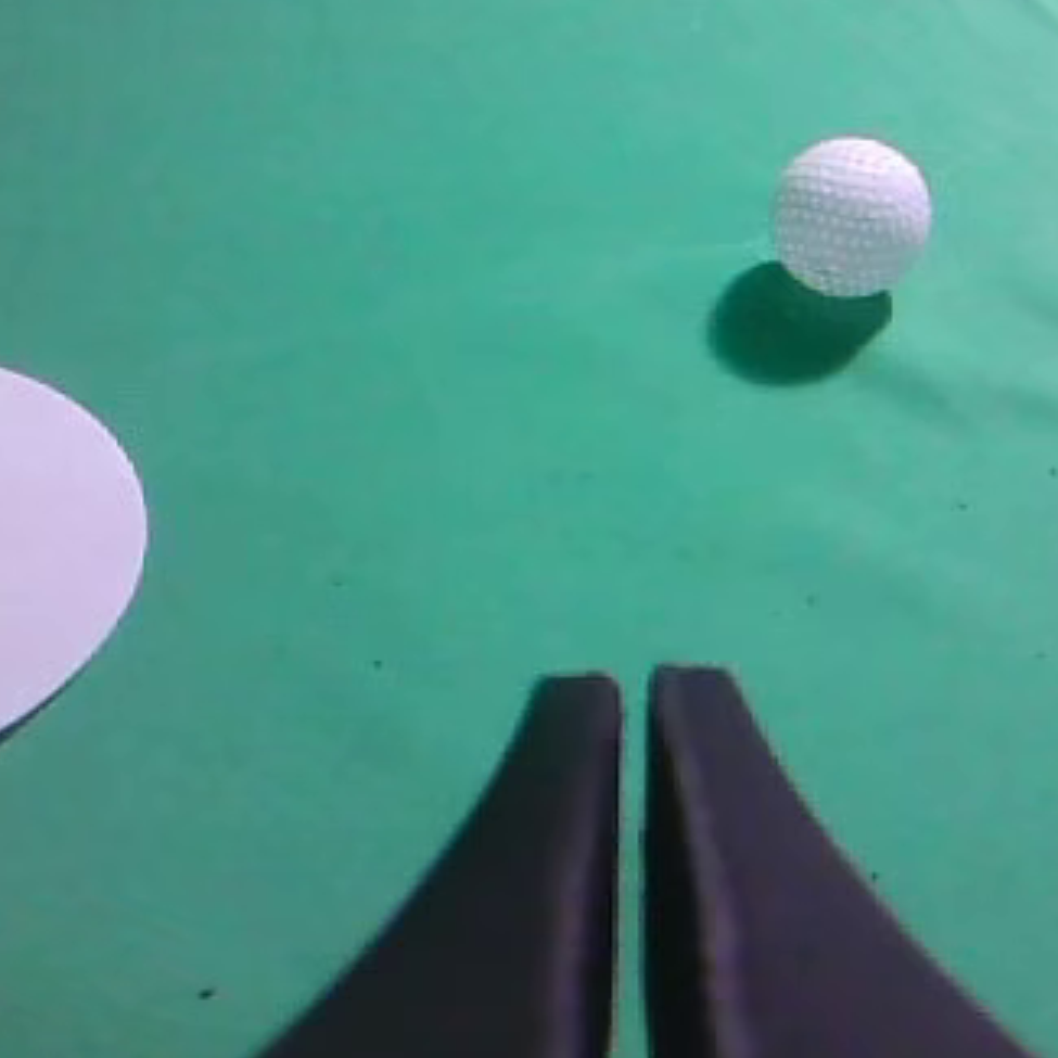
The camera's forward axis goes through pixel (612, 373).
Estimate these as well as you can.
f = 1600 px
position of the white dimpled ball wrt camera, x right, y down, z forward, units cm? (5.8, -4.2, 38.1)
